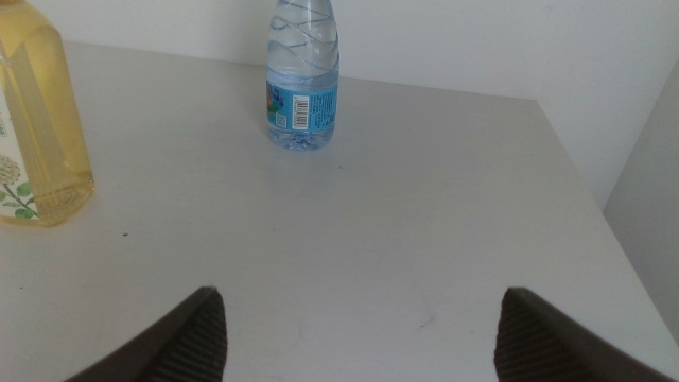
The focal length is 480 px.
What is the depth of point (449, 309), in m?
0.303
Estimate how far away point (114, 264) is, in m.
0.312
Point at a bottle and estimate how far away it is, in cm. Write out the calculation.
Position in the image: (302, 73)
Edge pixels: (268, 74), (338, 76)
Apparent size = √((338 - 268)² + (76 - 74)²) = 70 px
Actual size ≈ 6.1 cm
Distance = focal length · actual size / apparent size = 480 · 6.1 / 70 = 41.8 cm
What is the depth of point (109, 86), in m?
0.539
